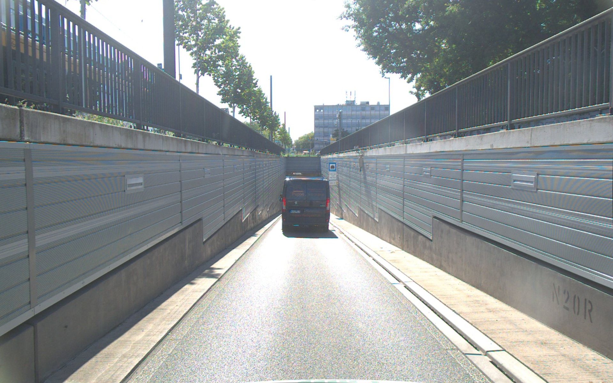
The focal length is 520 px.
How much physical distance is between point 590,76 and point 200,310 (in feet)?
17.3

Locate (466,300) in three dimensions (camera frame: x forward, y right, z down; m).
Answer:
(7.43, 2.23, 1.53)

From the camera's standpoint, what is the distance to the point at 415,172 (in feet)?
41.4

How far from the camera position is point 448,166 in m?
9.85

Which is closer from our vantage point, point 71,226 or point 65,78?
point 71,226

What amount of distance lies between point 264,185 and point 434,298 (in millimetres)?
22244

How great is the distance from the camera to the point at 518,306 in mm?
6729

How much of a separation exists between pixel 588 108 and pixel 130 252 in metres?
5.35

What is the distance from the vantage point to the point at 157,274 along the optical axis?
7251 millimetres

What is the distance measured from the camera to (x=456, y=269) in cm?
952

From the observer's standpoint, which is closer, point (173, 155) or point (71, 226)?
point (71, 226)

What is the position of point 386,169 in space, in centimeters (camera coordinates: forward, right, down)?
(1701, 246, -58)

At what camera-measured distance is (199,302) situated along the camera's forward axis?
280 inches

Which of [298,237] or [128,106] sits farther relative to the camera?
[298,237]

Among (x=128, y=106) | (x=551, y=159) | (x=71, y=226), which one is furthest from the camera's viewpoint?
(x=128, y=106)

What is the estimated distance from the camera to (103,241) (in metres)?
5.23

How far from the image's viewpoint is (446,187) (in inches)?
395

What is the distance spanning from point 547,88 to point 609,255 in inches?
95.9

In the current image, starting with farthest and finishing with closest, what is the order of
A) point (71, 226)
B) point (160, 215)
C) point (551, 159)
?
point (160, 215)
point (551, 159)
point (71, 226)

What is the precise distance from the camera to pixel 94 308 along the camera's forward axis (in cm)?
497

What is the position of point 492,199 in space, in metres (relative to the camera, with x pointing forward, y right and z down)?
(7.61, 2.67, 0.16)

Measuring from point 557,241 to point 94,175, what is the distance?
495 centimetres

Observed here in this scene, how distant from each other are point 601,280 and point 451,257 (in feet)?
15.9
